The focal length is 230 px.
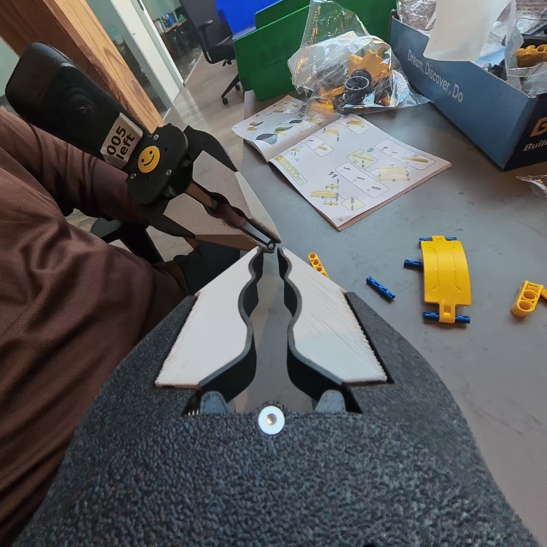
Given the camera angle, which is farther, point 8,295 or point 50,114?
point 8,295

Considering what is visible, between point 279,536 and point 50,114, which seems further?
point 50,114

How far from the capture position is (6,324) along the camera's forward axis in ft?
0.605

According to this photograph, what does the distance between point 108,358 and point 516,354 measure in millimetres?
314

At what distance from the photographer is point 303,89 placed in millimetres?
330

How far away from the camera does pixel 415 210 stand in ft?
0.676

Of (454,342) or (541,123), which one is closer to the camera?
(454,342)

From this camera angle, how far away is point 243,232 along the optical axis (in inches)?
6.50

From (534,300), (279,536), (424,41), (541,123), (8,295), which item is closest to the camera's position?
(279,536)

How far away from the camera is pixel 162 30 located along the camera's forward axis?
433.4cm

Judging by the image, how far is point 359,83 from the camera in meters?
0.297

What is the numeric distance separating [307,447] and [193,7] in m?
3.587

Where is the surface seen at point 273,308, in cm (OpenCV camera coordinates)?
(0.0, 3.0, 19.7)

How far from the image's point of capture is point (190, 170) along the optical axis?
0.199m

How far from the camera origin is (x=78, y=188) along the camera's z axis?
0.323m

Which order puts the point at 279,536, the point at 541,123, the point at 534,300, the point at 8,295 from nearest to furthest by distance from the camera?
1. the point at 279,536
2. the point at 534,300
3. the point at 541,123
4. the point at 8,295

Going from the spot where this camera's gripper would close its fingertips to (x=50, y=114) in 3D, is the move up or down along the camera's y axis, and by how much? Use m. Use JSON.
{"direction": "up", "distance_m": 0.082}

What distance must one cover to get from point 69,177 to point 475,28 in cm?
46.8

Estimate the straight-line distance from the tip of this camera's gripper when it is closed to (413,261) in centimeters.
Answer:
10.9

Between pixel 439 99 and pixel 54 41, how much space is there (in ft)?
2.893

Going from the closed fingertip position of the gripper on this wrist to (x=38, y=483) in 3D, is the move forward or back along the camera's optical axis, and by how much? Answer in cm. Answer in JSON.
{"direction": "forward", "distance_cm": 3.1}

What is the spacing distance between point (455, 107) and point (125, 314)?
0.411m

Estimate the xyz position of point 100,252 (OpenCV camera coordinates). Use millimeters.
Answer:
(-204, -25, 272)

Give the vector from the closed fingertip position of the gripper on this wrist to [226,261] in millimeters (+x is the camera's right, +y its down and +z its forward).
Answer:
(-82, -7, 248)

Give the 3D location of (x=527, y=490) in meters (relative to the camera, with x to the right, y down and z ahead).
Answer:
(0.113, 0.097, 0.102)

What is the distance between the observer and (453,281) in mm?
148

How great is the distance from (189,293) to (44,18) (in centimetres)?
77.0
